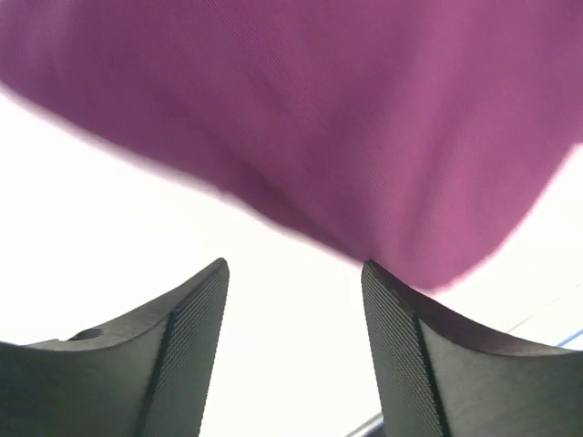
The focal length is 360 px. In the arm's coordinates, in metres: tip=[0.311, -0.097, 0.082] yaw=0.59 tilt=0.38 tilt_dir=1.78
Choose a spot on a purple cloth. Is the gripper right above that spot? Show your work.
Purple cloth: pixel (397, 131)
Going straight down, the gripper lands at: (278, 198)
Offset right in the image ≈ 0.037 m
Offset up in the image ≈ 0.057 m
Image right, in the arm's axes = (cos(yaw), sin(yaw)) = (cos(0.59), sin(0.59)) = (0.831, 0.556)
Image up, in the arm's axes = (-sin(yaw), cos(yaw)) = (-0.556, 0.831)
Move = offset right × image right + offset up × image up = 0.037 × (0.831, 0.556) + 0.057 × (-0.556, 0.831) = (-0.001, 0.068) m
Goal = tip + move = (0.311, -0.097) + (-0.001, 0.068) = (0.310, -0.029) m
Length of the move = √((-0.001)² + 0.068²) = 0.068 m
Lined up (within 0.02 m)? 0.068 ≥ 0.02, so no
